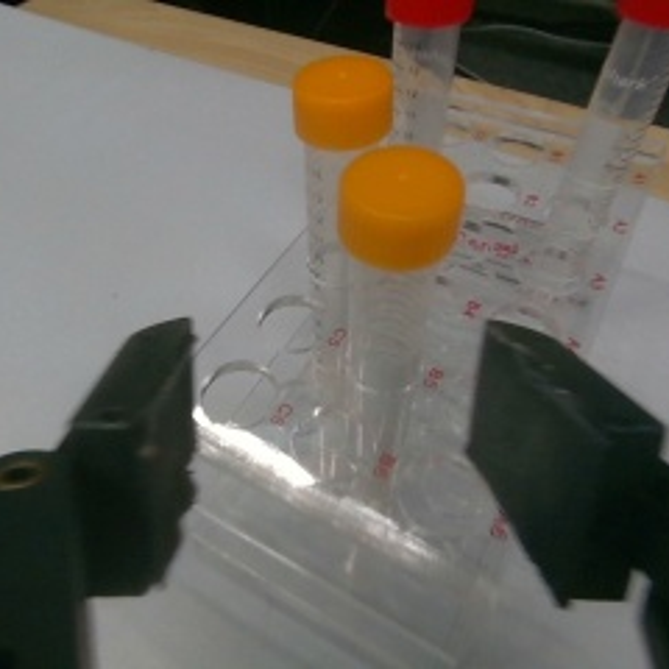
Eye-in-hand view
Estimate depth: the cap seen at column 400, row 199. Give it in mm. 96 millimeters or so.
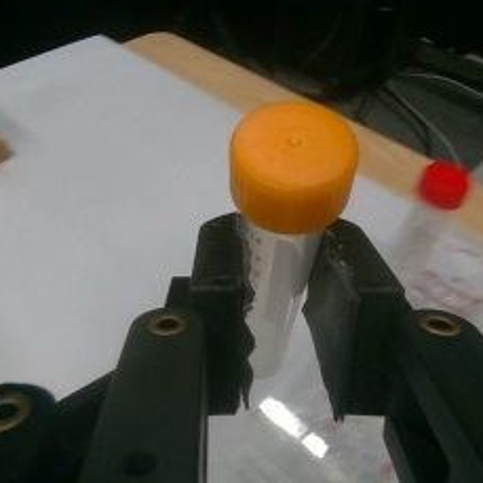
Estimate depth: the cap seen at column 292, row 150. Give it in mm. 59 millimeters or so.
